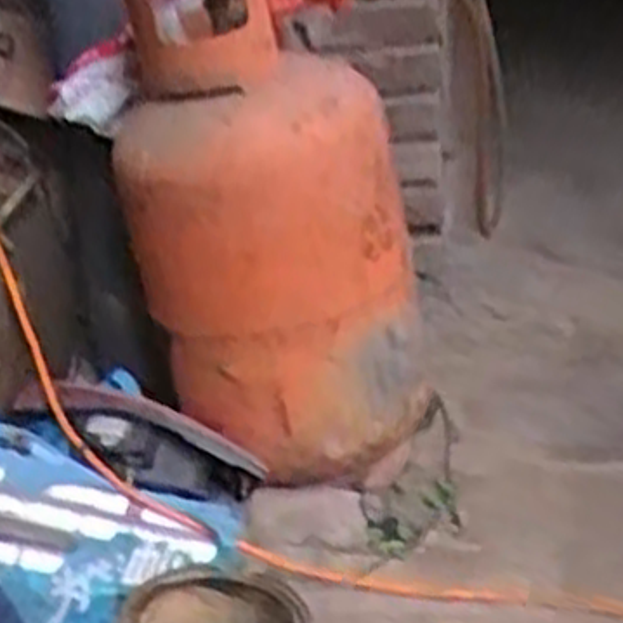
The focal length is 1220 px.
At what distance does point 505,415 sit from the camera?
5.175 ft

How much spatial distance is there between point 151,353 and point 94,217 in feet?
0.602

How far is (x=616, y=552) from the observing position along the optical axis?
1.303 metres

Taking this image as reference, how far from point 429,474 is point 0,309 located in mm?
538

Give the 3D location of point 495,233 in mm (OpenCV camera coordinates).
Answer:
(250, -106, 1679)

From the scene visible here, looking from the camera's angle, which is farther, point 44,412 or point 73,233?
point 73,233

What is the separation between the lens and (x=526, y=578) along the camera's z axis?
1.260 metres

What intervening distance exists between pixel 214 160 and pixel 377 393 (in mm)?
336

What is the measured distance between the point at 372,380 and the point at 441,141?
1.438ft

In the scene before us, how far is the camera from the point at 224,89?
3.901 feet

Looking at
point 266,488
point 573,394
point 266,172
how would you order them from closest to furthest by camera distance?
1. point 266,172
2. point 266,488
3. point 573,394

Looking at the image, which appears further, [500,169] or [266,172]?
[500,169]

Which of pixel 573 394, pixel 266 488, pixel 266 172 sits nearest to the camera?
pixel 266 172

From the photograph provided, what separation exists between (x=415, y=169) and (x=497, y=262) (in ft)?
0.607

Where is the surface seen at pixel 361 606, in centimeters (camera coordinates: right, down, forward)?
(5.1, 30.0, 123.5)

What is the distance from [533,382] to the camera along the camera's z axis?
163.0 centimetres

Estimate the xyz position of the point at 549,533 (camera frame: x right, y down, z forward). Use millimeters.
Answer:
(260, 243, 1340)

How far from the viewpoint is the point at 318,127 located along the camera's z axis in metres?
1.183

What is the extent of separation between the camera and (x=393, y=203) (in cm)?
131.5

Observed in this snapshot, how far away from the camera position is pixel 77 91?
1.308 meters

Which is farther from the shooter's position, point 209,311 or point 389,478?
point 389,478

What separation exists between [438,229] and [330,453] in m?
0.415

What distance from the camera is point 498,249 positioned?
1.736 m
